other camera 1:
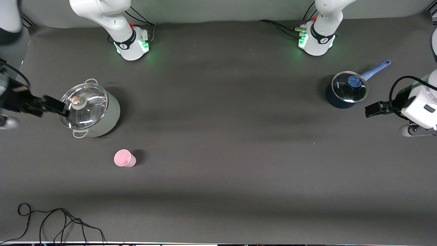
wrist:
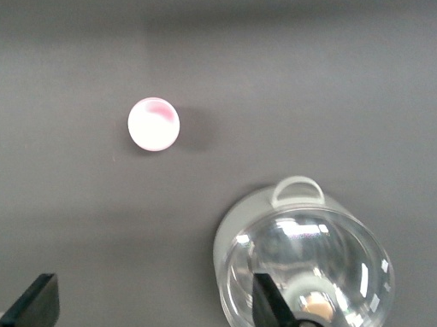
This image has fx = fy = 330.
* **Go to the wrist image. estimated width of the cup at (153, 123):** 8.4 cm
